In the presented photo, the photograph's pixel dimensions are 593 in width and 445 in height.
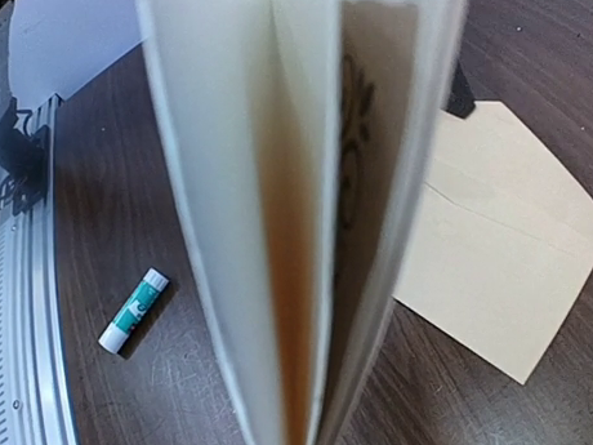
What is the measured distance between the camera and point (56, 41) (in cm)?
68.4

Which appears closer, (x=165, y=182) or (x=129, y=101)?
(x=165, y=182)

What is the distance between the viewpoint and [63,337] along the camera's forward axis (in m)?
0.389

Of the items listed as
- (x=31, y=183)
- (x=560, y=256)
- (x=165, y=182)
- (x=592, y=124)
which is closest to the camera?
(x=560, y=256)

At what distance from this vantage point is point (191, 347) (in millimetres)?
328

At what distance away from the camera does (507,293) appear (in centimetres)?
26.0

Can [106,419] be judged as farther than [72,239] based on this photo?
No

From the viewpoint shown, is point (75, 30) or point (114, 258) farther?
point (75, 30)

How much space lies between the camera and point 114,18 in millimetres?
694

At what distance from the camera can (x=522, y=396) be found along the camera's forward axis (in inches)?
8.78

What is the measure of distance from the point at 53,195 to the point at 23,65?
35.6cm

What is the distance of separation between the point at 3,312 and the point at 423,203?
0.491 meters

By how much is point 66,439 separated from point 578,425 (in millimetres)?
398

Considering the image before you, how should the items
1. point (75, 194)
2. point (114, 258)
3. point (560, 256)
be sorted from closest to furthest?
point (560, 256), point (114, 258), point (75, 194)

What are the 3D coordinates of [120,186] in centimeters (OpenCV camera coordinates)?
(-20.4, -4.3, 48.0)

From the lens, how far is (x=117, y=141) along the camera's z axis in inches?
21.21

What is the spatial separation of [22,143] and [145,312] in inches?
15.89

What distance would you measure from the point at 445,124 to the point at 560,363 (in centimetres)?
21.3

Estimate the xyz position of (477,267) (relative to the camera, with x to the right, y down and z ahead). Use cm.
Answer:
(12.3, 3.0, 27.8)

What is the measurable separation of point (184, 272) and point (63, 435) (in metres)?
0.192

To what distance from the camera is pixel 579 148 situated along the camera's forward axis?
0.292 m

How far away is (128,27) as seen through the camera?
28.21 inches

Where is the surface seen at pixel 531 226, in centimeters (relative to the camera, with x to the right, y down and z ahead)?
(16.5, 0.2, 27.7)
